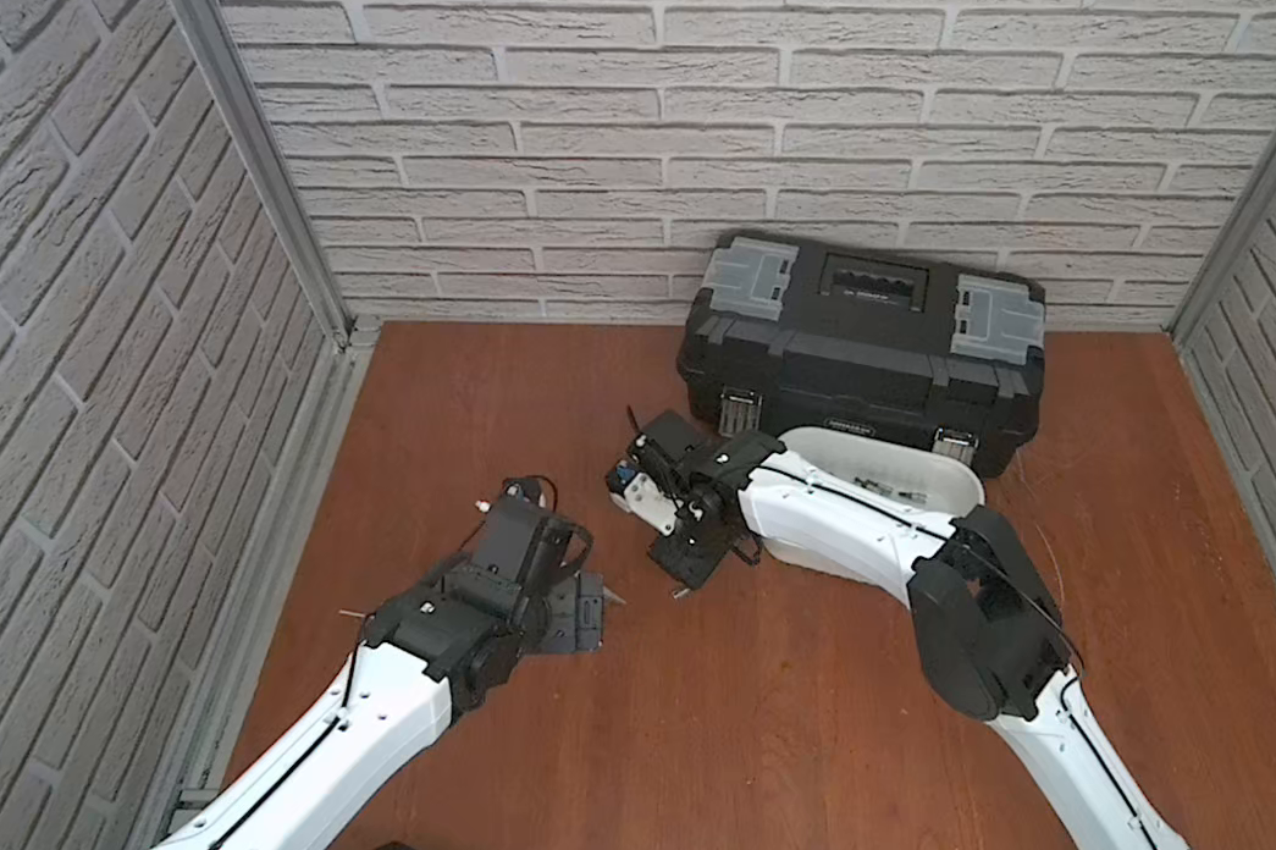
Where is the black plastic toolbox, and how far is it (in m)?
(783, 334), 0.978 m
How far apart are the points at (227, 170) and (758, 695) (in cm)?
81.9
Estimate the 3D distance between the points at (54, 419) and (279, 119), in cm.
45.1
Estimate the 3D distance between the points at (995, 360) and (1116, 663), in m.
0.34
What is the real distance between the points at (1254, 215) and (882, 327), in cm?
49.9
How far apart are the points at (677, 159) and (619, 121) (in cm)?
8.5
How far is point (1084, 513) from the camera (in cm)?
104.2
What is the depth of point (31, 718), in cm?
71.4
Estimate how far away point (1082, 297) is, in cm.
122.4
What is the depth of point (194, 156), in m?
0.92
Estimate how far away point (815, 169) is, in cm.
106.9
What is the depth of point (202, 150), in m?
0.94
